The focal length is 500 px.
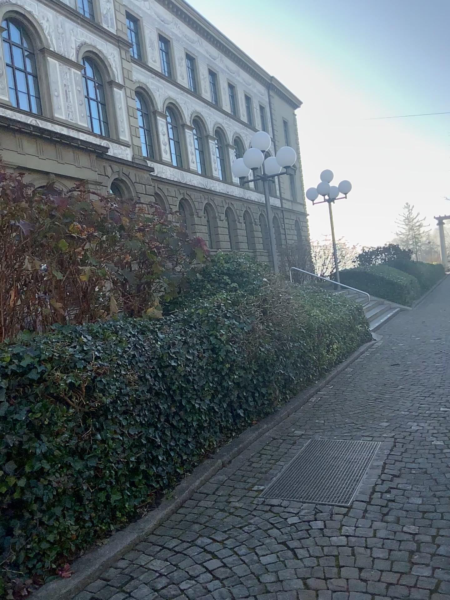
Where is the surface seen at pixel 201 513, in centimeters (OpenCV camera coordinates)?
(-15, 150, 339)

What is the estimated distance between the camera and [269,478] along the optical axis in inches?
153

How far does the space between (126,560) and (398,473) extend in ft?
6.78

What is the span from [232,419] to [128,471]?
67.4 inches

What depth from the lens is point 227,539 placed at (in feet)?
9.90

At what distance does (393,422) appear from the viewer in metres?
4.91

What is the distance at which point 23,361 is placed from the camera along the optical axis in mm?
3018

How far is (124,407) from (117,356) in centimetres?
38

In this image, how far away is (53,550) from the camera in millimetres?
2760

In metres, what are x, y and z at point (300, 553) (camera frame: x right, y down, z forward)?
(0.43, 1.46, 2.79)

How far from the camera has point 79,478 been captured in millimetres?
2969

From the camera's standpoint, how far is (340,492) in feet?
11.5

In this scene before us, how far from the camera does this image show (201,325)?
4.91 metres

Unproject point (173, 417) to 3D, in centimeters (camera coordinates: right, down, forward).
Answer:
(-42, 102, 410)

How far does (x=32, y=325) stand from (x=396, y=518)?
3.10 m

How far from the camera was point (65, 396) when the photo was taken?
3.11 m
